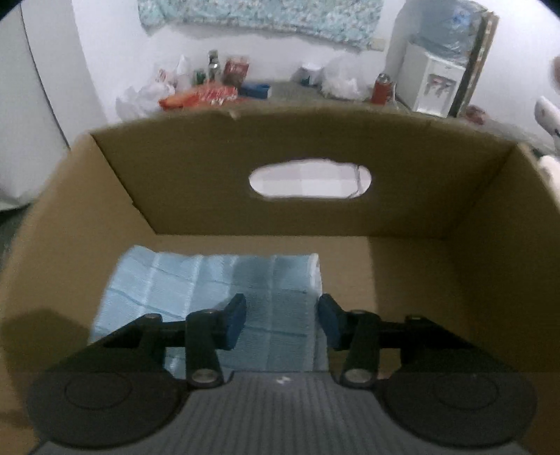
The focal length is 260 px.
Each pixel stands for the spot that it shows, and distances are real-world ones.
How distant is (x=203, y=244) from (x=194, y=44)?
136.5 centimetres

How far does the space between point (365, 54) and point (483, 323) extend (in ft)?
4.90

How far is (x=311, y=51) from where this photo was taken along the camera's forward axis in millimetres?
1132

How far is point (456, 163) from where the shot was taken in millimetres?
135

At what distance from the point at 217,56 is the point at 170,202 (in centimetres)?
129.1

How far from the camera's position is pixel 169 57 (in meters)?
1.06

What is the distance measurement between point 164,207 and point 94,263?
6.7cm

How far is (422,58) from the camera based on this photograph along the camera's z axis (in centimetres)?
96.4

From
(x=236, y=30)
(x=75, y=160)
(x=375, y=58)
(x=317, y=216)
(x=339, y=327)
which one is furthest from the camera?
(x=375, y=58)

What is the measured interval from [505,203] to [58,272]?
0.27 metres

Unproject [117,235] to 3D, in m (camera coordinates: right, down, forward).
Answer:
(-0.110, -0.003, 0.154)

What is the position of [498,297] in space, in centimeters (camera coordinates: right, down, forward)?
(14.5, 3.8, 13.0)

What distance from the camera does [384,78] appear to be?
41.47 inches

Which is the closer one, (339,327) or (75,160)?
(339,327)

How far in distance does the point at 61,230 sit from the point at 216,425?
12.6cm

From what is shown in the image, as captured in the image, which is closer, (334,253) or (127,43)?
(334,253)

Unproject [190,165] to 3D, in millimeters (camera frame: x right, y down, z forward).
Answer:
(-56, -45, 150)

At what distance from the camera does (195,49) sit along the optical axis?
1057 mm

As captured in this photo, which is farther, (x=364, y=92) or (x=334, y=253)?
(x=364, y=92)

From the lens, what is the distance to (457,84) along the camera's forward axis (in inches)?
40.05

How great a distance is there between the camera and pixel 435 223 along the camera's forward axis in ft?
0.60

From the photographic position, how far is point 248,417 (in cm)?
4.9

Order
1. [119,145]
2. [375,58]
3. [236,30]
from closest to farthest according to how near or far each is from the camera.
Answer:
[119,145]
[236,30]
[375,58]
